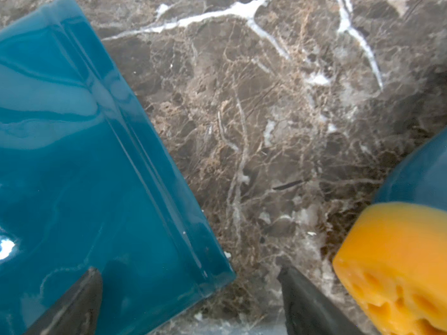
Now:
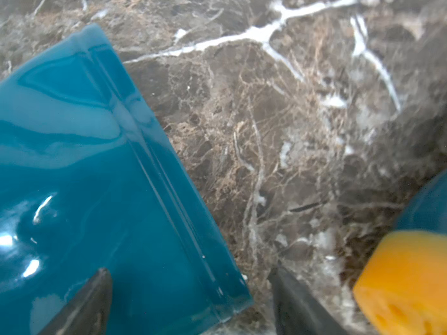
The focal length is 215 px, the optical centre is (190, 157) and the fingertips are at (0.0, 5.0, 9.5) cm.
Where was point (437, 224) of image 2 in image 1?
[413, 195]
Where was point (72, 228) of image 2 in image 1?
[49, 210]
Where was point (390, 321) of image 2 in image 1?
[366, 290]
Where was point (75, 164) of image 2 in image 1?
[51, 144]
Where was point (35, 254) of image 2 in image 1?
[13, 237]
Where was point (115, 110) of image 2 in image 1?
[92, 88]
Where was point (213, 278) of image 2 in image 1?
[195, 255]
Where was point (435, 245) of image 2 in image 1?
[410, 215]
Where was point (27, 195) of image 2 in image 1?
[0, 177]
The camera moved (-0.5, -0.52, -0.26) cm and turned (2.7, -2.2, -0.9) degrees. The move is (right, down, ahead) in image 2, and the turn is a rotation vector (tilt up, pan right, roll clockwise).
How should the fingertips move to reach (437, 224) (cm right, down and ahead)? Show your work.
In image 1: (413, 195)
Lens distortion: small, but non-square pixels can throw off triangulation
Depth ≈ 8.4 cm
Right of the camera ≈ 9.8 cm
Down from the camera ≈ 2.5 cm
From the fingertips = (right, down, depth) - fingertips = (9.8, 2.5, 8.4) - (0.0, 5.0, 9.5) = (9.8, -2.5, -1.1) cm
Would the fingertips close on that exact spot? no
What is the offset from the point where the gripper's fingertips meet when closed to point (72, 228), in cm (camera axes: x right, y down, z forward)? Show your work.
In image 1: (49, 210)
Lens distortion: small
Without the rotation = (49, 210) rotated by (-2.7, 2.2, 0.9) degrees = (58, 217)
Shift in x = 58 - 72 = -14 px
Pixels from centre = 58 - 190 = -132 px
Depth = (focal length · move right - pixels from centre · move ahead) / shift = (215 · (-0.5) - (-132) · (-0.26)) / (-14) = (-107.5 - 34.32) / (-14) = -141.82 / (-14) = 10.1 cm
Right of the camera ≈ -5.5 cm
Down from the camera ≈ 3.1 cm
From the fingertips = (right, down, depth) - fingertips = (-5.5, 3.1, 10.1) - (0.0, 5.0, 9.5) = (-5.5, -1.9, 0.6) cm
Would the fingertips close on that exact spot? no
